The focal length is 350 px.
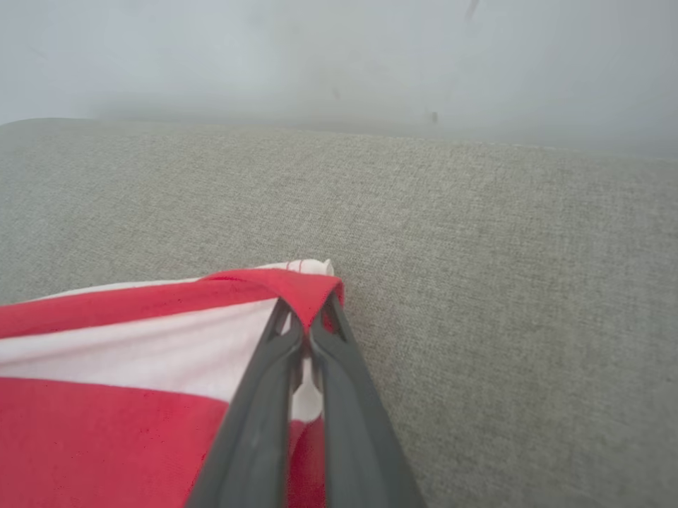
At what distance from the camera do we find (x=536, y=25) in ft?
0.78

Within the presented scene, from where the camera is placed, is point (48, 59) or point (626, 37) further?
point (48, 59)

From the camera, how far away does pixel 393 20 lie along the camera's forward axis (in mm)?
266

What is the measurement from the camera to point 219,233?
0.565 feet

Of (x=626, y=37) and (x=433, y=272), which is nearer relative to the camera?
(x=433, y=272)

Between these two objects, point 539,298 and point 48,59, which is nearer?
point 539,298

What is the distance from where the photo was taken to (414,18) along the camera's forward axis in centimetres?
26.1

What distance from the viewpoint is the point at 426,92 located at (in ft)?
0.99

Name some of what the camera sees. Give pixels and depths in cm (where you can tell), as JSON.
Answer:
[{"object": "red hem", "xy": [305, 295]}, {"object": "pale wall", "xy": [362, 56], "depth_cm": 29.7}]

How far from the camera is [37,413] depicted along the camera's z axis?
0.13 metres

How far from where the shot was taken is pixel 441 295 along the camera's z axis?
12.1cm

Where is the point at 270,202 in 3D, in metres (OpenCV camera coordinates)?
(-0.035, -0.026, 0.177)

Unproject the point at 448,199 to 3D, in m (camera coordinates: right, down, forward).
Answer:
(0.045, -0.022, 0.149)

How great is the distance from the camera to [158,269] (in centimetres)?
16.6

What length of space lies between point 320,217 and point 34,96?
630 millimetres

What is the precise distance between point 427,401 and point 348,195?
99 mm

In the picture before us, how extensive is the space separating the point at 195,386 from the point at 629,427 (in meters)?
0.13

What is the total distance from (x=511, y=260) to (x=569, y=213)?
30 millimetres
